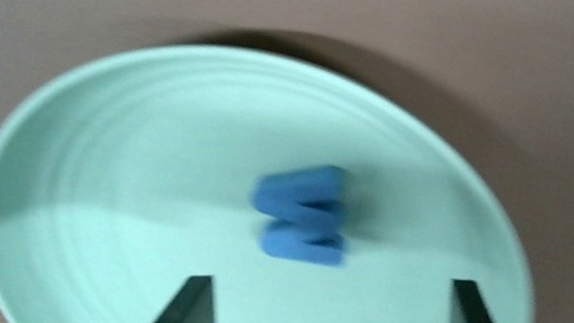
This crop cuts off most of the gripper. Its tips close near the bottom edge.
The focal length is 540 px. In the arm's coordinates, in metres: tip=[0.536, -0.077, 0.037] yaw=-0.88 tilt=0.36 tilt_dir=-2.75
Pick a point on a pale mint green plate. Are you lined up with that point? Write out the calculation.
Pale mint green plate: pixel (86, 178)
Spot straight below the gripper: (345, 256)
Offset right in the picture ≈ -0.094 m
Offset up in the picture ≈ 0.024 m
Picture right, in the arm's axes = (cos(yaw), sin(yaw)) = (cos(-0.88), sin(-0.88)) = (0.637, -0.771)
Picture up, in the arm's axes = (-sin(yaw), cos(yaw)) = (0.771, 0.637)
Move = offset right × picture right + offset up × picture up = -0.094 × (0.637, -0.771) + 0.024 × (0.771, 0.637) = (-0.041, 0.088) m
Target = tip + move = (0.536, -0.077) + (-0.041, 0.088) = (0.495, 0.011) m
Distance to move = √((-0.041)² + 0.088²) = 0.097 m
Lined up (within 0.02 m)? 0.097 ≥ 0.02, so no
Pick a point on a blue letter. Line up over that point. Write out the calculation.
Blue letter: pixel (302, 216)
Spot straight below the gripper: (345, 256)
Offset right in the picture ≈ -0.015 m
Offset up in the picture ≈ 0.015 m
Picture right, in the arm's axes = (cos(yaw), sin(yaw)) = (cos(-0.88), sin(-0.88)) = (0.637, -0.771)
Picture up, in the arm's axes = (-sin(yaw), cos(yaw)) = (0.771, 0.637)
Move = offset right × picture right + offset up × picture up = -0.015 × (0.637, -0.771) + 0.015 × (0.771, 0.637) = (0.002, 0.021) m
Target = tip + move = (0.536, -0.077) + (0.002, 0.021) = (0.538, -0.056) m
Distance to move = √(0.002² + 0.021²) = 0.021 m
Lined up already (within 0.02 m)? 0.021 ≥ 0.02, so no
